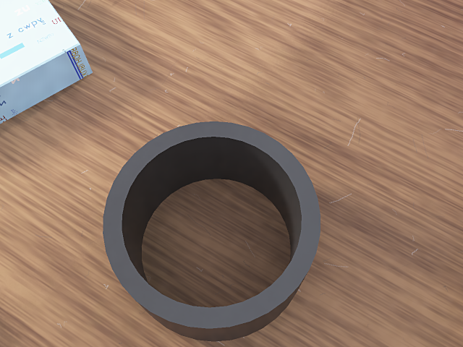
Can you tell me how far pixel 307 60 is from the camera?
0.304m

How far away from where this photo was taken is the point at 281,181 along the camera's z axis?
23.4cm

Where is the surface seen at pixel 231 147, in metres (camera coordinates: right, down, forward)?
(0.000, -0.012, 0.237)

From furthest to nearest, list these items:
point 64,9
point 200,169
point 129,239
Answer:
point 64,9
point 200,169
point 129,239

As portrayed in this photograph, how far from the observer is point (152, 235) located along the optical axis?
26.0cm

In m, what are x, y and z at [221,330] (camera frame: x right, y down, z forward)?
(-0.004, 0.062, 0.201)

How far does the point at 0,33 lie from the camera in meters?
0.280

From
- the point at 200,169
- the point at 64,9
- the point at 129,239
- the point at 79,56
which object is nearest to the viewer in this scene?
the point at 129,239

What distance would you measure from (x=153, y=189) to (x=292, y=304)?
8.8cm

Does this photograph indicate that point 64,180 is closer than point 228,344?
No

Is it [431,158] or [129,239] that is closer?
[129,239]

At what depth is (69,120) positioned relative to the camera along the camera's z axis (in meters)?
0.289

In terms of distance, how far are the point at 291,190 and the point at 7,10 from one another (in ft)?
0.634

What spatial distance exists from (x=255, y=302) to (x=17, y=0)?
0.220 metres

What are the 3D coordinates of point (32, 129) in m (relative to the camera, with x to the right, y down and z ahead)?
(-0.113, -0.025, 0.287)

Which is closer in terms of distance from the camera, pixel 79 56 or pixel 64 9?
pixel 79 56

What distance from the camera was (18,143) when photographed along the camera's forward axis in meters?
0.283

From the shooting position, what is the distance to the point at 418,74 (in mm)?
299

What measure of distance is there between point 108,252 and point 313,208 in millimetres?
87

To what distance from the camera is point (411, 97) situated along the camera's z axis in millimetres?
293

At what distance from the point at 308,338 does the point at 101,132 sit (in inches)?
6.16

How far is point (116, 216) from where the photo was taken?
8.42 inches

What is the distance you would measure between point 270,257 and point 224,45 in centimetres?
13.5
